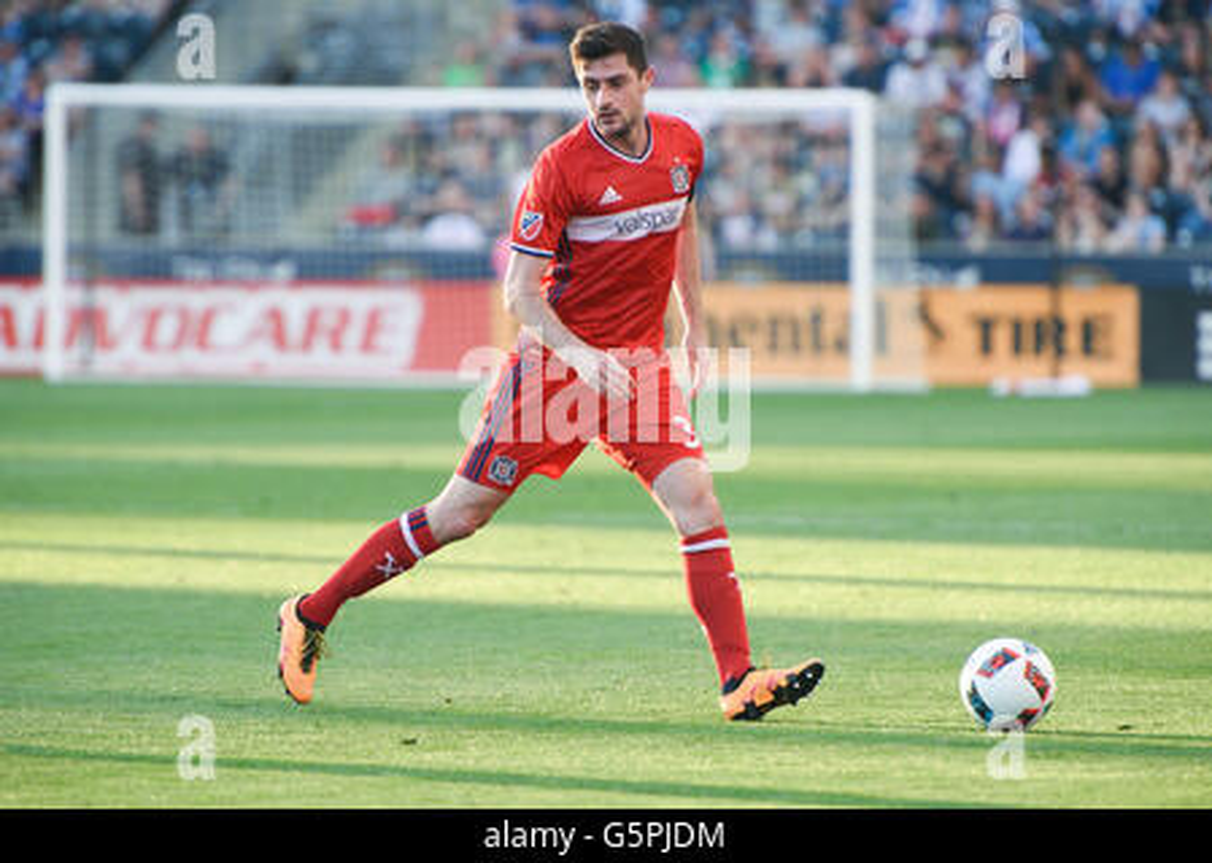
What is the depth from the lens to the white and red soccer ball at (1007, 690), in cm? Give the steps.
Edges: (958, 684), (1056, 685)
Physical size across the line of sight ≈ 29.1 cm
Size in pixels = √((1056 − 958)² + (685 − 684)²) = 98 px
Focal length ≈ 4200 px
Depth = focal length × physical size / size in pixels = 4200 × 29.1 / 98 = 1247.1 cm
